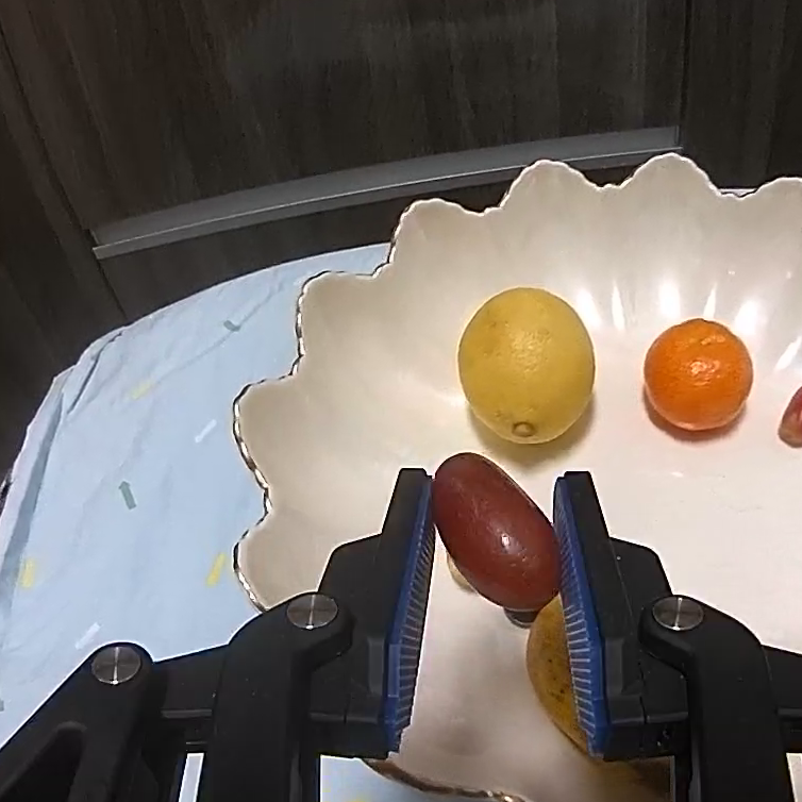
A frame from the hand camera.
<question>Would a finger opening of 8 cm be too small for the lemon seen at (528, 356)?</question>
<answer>no</answer>
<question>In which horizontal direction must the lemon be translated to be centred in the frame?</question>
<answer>left</answer>
